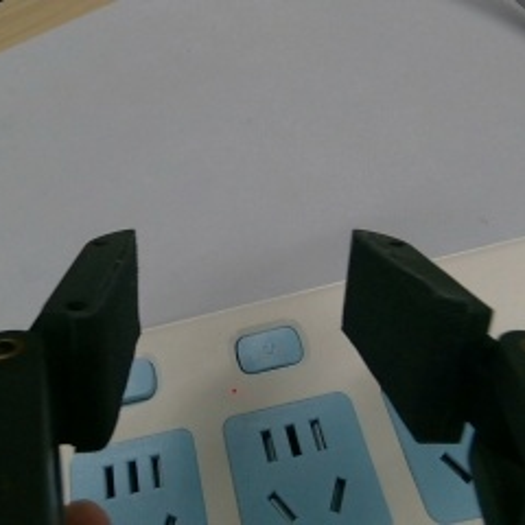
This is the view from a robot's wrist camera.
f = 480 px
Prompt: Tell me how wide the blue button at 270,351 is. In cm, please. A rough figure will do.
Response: 1

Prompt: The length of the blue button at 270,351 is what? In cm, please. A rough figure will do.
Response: 2

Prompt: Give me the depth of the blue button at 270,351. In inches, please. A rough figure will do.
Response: 5

